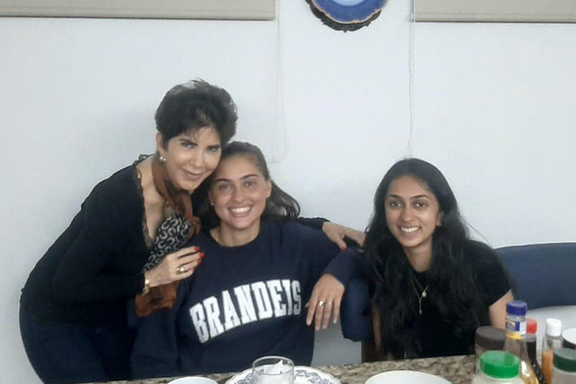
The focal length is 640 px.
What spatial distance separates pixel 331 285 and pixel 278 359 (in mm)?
478

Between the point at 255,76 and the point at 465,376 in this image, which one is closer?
the point at 465,376

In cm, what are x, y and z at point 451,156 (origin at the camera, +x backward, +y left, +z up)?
(-163, -42, 9)

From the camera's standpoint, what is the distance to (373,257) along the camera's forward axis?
5.00 ft

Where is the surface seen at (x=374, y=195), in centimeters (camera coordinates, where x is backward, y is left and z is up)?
(-159, -22, -1)

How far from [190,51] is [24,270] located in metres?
0.64

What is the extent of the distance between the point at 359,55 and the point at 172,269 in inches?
26.6

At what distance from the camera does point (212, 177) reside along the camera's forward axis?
145cm

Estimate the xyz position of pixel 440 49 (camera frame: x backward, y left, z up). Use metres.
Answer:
(-1.59, -0.38, 0.36)

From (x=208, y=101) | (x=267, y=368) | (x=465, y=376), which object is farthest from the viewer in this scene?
(x=208, y=101)

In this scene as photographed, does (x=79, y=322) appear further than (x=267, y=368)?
Yes

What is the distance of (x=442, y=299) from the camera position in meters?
1.49

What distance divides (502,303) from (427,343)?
20 centimetres

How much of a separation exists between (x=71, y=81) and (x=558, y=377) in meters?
1.15

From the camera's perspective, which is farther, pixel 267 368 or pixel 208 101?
pixel 208 101

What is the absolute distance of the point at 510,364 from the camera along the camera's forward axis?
91 centimetres

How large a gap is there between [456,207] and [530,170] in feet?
0.91

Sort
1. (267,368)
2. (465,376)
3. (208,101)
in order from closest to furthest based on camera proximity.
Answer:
(267,368), (465,376), (208,101)

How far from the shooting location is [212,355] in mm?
1470

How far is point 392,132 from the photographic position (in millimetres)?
1596

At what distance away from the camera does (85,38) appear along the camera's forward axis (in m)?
1.44

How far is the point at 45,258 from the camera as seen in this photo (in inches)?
57.9

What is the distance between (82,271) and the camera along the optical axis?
1423 millimetres
